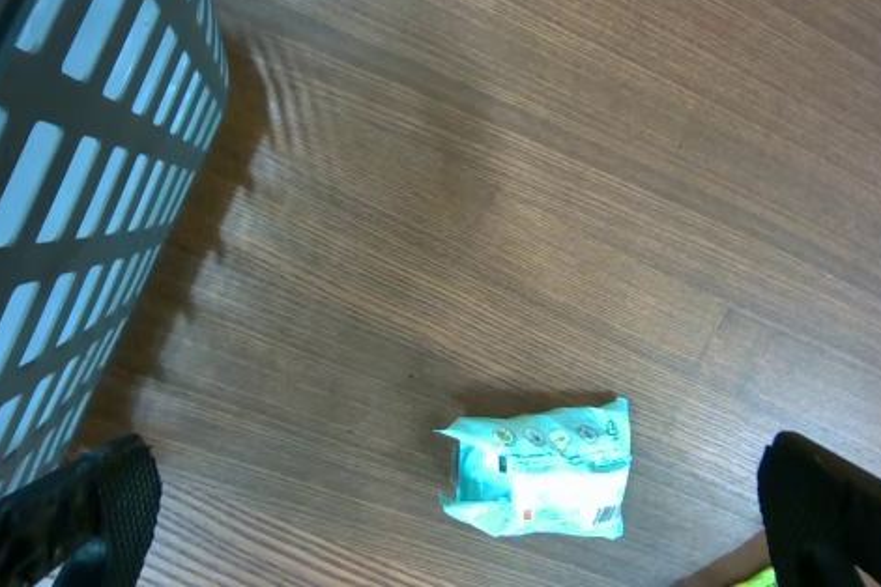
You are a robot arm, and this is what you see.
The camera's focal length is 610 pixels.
(1) How far does the teal packet at pixel (539, 468) lie from the point of view of this shot? Roughly is fine.
Solution: approx. 31 cm
(2) How long is the teal packet at pixel (539, 468) at its longest point? Roughly is fine.
Solution: approx. 10 cm
(3) For my lab report, what is the width of the teal packet at pixel (539, 468)? Roughly is fine.
Solution: approx. 6 cm
